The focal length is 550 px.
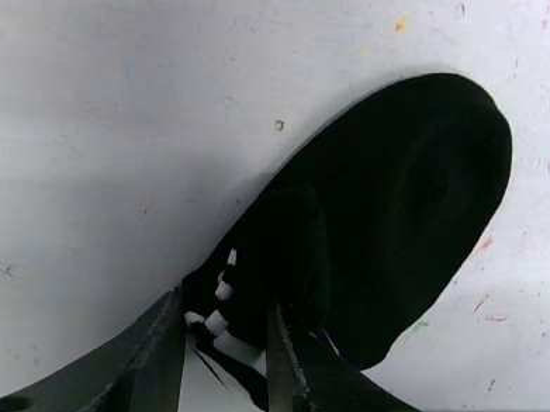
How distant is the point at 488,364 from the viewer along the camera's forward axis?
239mm

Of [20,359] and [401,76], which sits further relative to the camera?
[401,76]

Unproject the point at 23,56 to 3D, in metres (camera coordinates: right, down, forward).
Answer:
(-0.052, -0.031, 0.112)

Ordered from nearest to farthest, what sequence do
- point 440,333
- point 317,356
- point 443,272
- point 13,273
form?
point 317,356, point 13,273, point 443,272, point 440,333

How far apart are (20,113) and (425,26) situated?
0.110 metres

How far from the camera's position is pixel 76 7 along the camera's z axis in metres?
0.114

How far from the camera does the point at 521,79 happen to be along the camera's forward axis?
0.185 meters

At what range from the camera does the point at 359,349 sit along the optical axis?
18.1cm

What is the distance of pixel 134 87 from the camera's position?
12.5 centimetres

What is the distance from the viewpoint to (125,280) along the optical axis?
5.55 inches

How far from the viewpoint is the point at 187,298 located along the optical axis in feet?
0.487

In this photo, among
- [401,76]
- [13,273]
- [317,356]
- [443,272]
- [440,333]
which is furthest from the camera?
[440,333]

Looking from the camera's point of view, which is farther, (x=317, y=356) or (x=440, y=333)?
(x=440, y=333)

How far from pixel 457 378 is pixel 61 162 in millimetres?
185

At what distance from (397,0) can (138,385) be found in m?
0.120

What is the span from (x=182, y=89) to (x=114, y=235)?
1.55 inches

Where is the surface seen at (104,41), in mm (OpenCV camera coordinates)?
(-37, -35, 119)

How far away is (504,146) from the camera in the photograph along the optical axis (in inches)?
7.15

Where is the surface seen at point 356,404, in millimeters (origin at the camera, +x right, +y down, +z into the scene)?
(11, 28, 76)

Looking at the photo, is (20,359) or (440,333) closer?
(20,359)

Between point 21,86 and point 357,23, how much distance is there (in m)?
0.085

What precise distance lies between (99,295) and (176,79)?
5.8 centimetres

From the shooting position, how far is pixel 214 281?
0.484 feet
